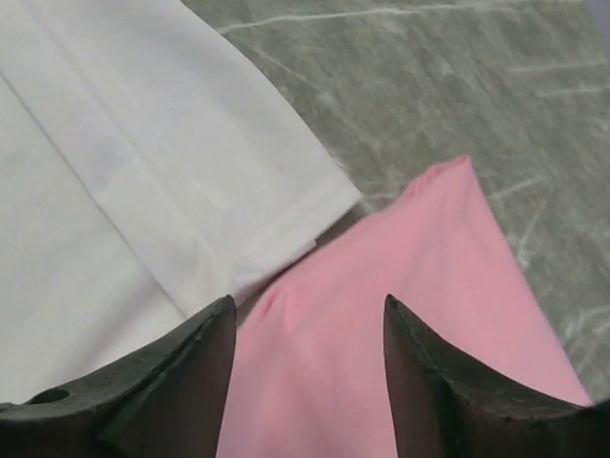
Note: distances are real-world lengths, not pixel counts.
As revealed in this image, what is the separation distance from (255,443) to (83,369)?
75mm

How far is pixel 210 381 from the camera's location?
0.117 meters

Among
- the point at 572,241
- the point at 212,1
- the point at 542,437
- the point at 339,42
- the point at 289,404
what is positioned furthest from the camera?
the point at 572,241

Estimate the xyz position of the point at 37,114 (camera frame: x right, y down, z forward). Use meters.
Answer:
(-0.107, -0.046, 0.198)

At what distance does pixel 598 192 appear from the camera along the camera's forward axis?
31.1 centimetres

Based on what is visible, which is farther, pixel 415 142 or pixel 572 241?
pixel 572 241

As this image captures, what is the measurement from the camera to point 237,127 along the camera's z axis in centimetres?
22.4

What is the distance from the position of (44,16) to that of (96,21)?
0.019 metres

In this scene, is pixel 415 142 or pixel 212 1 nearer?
pixel 212 1

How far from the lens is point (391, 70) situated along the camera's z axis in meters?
0.262

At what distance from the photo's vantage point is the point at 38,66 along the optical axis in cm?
20.0

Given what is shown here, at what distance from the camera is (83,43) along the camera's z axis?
207 millimetres

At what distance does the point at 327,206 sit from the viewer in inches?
8.86

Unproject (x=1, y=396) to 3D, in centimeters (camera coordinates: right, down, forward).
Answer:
(-11.6, 6.4, 18.4)

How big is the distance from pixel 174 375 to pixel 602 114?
0.336m

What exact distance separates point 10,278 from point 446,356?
171 mm

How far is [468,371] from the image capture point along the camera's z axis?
3.42 inches

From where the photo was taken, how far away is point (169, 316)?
0.683 ft

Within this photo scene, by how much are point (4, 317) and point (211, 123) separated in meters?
0.115

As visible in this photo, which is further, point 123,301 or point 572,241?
point 572,241

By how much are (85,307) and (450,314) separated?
0.165 m

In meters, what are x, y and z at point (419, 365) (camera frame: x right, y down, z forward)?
(0.022, 0.026, 0.091)

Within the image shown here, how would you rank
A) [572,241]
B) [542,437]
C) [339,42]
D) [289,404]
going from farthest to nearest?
[572,241] → [339,42] → [289,404] → [542,437]
